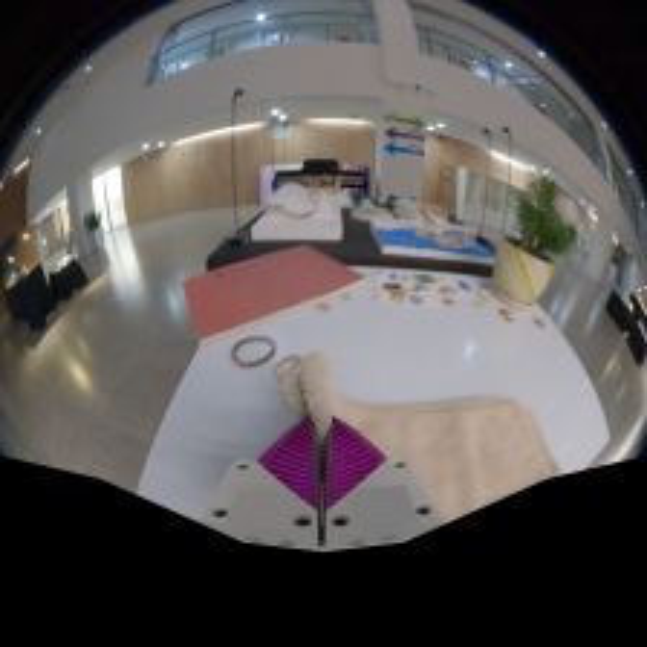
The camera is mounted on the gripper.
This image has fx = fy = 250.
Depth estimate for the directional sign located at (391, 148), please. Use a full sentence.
The distance from the camera to the directional sign located at (391, 148) comes out to 2760 millimeters.

